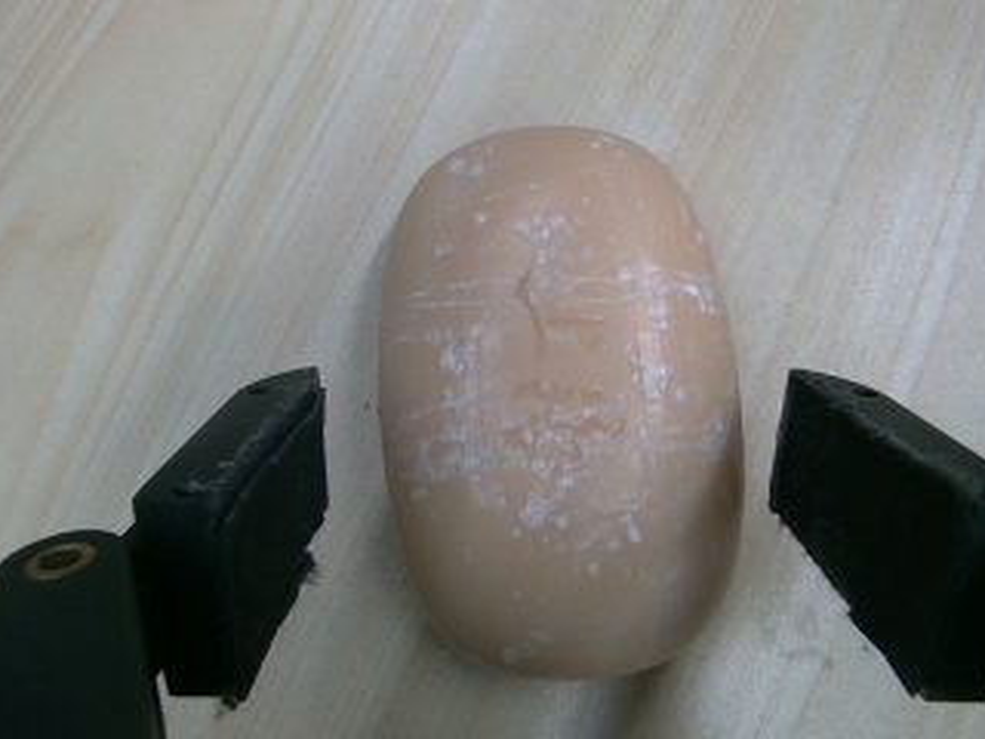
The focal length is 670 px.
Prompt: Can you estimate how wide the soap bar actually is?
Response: approximately 5.6 centimetres

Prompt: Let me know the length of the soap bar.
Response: approximately 8.9 centimetres

